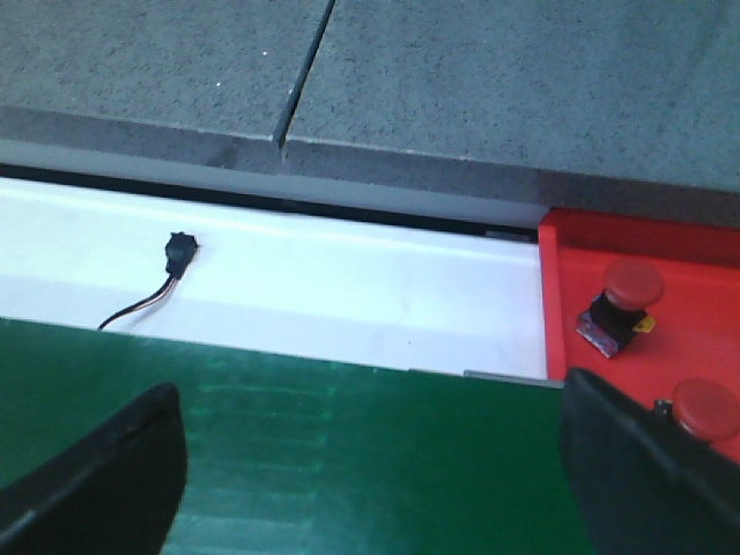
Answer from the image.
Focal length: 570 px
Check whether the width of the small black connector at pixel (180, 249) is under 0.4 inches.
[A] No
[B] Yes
[A]

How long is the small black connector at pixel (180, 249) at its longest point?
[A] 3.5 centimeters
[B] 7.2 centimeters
[A]

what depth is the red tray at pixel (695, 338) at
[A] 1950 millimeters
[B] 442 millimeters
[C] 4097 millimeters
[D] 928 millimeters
[B]

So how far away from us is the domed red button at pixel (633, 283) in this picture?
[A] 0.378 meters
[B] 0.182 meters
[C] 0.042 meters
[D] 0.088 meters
[A]

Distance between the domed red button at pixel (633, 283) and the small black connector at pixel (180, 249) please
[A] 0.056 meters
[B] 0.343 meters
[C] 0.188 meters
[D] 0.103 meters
[B]

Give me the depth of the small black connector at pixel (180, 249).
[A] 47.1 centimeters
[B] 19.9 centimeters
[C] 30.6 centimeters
[A]

